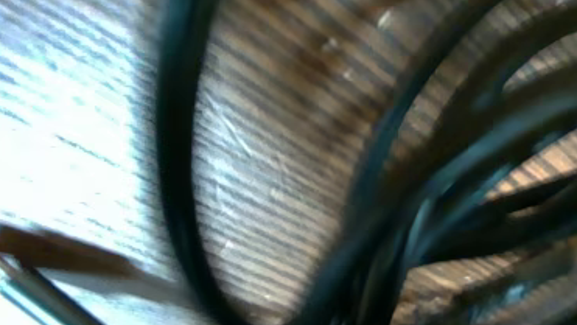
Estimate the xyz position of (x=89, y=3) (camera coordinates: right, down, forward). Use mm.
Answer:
(-31, -25, 86)

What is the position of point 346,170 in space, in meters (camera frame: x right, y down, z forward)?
(0.013, 0.002, 0.108)

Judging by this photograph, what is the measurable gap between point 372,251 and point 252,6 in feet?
0.17

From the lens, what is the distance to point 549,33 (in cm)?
9.1

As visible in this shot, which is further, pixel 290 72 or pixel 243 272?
pixel 243 272

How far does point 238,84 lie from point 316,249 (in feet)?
0.15

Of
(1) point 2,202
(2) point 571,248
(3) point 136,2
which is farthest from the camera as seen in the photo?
(2) point 571,248

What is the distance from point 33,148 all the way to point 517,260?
0.12 metres

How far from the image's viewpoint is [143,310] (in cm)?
12.7

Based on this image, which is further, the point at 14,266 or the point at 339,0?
the point at 14,266

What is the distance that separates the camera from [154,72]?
0.306 ft

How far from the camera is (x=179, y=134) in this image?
3.95 inches

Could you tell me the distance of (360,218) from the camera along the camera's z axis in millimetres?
107

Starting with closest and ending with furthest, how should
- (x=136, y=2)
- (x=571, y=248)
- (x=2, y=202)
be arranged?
(x=136, y=2)
(x=2, y=202)
(x=571, y=248)

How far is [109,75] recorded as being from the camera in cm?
9.4

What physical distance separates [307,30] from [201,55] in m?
0.02

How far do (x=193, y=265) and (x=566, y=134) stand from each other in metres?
0.09

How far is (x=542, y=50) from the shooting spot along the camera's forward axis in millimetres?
94

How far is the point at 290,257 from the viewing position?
4.76 inches

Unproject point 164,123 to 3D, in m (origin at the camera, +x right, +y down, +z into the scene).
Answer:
(-0.023, -0.007, 0.099)

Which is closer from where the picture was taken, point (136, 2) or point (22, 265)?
point (136, 2)

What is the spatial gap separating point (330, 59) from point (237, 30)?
0.02 meters

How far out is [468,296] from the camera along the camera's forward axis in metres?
0.13
